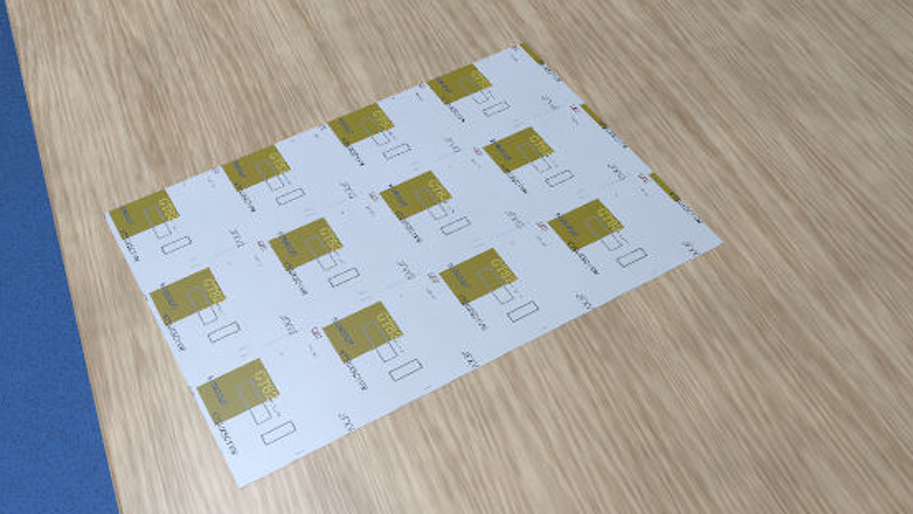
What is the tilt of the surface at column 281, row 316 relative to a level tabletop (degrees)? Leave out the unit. 0
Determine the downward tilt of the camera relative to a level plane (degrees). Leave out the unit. 50
